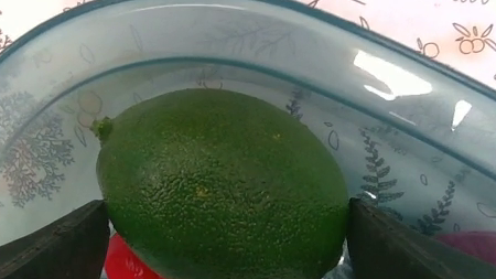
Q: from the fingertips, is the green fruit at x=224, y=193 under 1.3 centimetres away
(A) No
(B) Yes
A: A
